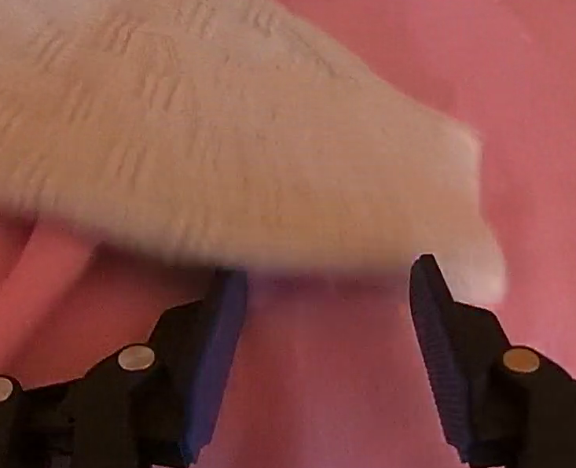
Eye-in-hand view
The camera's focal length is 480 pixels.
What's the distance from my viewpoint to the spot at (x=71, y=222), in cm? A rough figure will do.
Roughly 11 cm from the viewpoint.
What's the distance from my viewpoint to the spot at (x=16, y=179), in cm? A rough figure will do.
Roughly 10 cm from the viewpoint.
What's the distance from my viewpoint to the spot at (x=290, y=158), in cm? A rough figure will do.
Roughly 13 cm from the viewpoint.
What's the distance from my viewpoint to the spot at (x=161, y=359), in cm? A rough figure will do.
Roughly 8 cm from the viewpoint.
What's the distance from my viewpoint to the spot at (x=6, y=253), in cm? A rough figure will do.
Roughly 10 cm from the viewpoint.
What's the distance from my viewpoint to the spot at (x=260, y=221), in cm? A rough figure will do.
Roughly 12 cm from the viewpoint.
